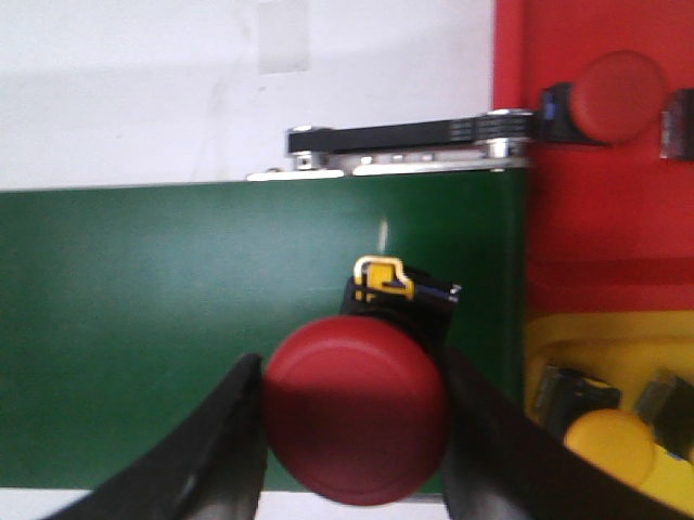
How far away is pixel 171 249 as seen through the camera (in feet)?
0.835

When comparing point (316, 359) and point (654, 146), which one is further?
point (654, 146)

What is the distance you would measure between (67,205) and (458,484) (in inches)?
9.17

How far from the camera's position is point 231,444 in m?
0.082

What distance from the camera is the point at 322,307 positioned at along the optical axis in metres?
0.248

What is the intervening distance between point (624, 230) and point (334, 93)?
179 mm

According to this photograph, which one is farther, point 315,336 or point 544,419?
point 544,419

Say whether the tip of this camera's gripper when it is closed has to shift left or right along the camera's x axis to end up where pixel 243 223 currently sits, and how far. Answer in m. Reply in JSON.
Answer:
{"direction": "left", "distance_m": 0.050}

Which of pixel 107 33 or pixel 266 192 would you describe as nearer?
pixel 266 192

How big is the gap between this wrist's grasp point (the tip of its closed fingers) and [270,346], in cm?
14.2

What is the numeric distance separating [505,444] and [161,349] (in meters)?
0.215

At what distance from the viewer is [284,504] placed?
0.333 meters

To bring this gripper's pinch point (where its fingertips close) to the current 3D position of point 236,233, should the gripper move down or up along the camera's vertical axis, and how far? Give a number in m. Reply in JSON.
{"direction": "up", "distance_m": 0.039}

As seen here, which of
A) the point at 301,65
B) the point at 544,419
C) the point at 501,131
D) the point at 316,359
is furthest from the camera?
the point at 301,65

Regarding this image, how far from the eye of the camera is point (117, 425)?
0.264 metres

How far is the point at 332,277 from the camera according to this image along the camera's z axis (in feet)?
0.809

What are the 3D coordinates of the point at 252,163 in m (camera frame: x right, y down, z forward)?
(-0.055, -0.051, 0.320)

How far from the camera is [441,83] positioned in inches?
11.97

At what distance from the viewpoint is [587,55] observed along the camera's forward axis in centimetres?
29.2

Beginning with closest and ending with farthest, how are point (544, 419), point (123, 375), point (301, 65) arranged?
point (123, 375) < point (544, 419) < point (301, 65)

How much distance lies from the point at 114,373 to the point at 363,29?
228 mm

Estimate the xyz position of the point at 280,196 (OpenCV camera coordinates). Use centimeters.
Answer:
(-2.9, -2.4, 24.6)

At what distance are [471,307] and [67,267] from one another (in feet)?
0.633

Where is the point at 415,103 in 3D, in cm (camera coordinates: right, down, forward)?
(4.1, -8.2, 30.6)

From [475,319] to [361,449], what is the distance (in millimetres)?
151

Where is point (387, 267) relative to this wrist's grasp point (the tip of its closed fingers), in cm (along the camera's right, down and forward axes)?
(0.7, -2.7, 0.6)

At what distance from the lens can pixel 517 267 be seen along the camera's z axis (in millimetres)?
238
